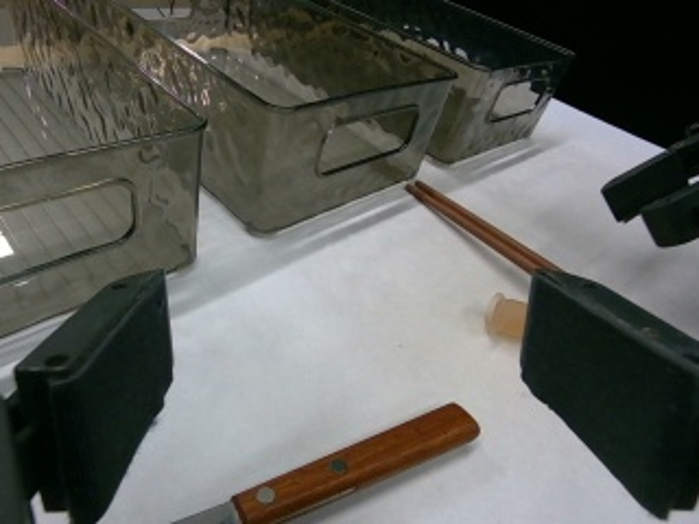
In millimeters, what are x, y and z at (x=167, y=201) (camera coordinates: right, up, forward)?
(-77, 25, 194)

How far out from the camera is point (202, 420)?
0.569ft

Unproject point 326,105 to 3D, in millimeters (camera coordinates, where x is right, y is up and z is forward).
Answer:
(-11, 75, 229)

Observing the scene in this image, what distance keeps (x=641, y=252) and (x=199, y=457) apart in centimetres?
32.4

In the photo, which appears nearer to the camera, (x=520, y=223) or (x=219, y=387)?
(x=219, y=387)

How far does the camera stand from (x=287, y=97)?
0.410 metres

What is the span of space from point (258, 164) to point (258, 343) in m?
0.089

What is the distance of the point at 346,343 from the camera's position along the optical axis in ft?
0.719

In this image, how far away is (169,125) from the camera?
0.688ft

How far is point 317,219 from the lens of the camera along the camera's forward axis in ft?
0.940

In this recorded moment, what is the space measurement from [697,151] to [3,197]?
32.8 centimetres

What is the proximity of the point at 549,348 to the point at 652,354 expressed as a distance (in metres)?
0.021

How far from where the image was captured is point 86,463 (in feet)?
0.191

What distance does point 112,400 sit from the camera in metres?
0.064

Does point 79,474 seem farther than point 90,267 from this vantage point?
No

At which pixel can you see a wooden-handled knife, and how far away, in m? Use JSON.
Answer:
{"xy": [361, 463], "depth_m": 0.165}

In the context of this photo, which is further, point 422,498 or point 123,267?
point 123,267

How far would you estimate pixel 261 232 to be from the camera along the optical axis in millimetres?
259
